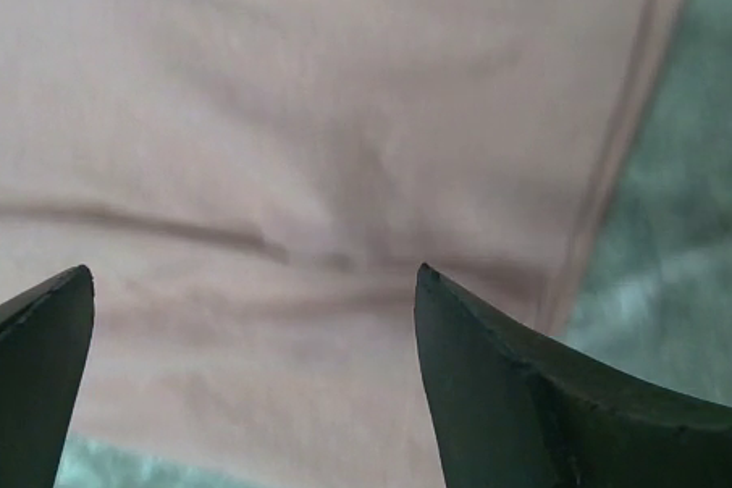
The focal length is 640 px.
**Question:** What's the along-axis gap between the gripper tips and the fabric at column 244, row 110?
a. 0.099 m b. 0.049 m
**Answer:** a

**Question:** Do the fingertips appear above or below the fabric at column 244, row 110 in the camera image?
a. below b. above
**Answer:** a

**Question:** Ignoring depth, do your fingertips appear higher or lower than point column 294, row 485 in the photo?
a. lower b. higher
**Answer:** b

